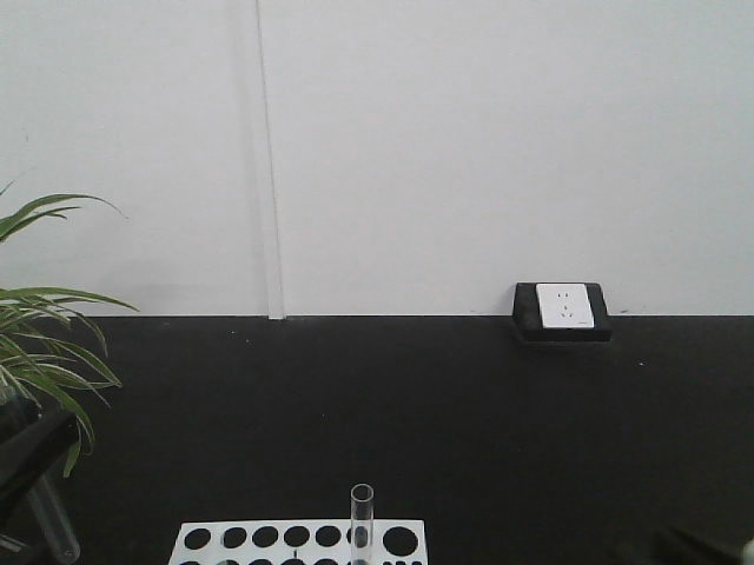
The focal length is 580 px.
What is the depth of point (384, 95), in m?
0.90
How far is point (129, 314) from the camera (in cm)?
107.7
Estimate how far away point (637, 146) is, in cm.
94.3
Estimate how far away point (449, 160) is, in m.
0.95
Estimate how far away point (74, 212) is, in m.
1.00
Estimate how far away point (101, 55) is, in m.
0.88
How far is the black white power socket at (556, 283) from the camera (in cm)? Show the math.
Opposite edges: (514, 283), (599, 283)
Actual size ≈ 15.7 cm
Apparent size = 599 - 514 = 85 px
Distance from the camera = focal length * actual size / apparent size = 580 * 15.7 / 85 = 107.1 cm
